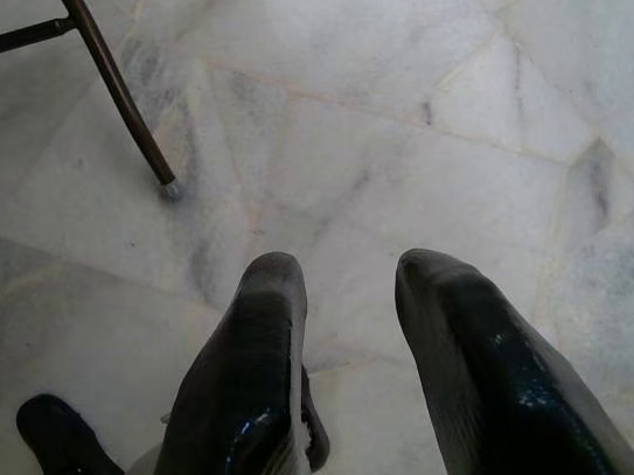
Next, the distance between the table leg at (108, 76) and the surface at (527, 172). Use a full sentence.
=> The straight-line distance between the table leg at (108, 76) and the surface at (527, 172) is 561 mm.
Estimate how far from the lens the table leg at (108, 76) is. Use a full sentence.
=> From the lens, the table leg at (108, 76) is about 543 mm away.
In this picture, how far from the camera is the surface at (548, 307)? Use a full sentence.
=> The camera sees the surface at (548, 307) at a depth of 650 mm.
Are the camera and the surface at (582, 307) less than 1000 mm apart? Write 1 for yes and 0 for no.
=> 1
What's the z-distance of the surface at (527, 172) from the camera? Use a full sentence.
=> Looking through the camera, the surface at (527, 172) is about 662 mm away.
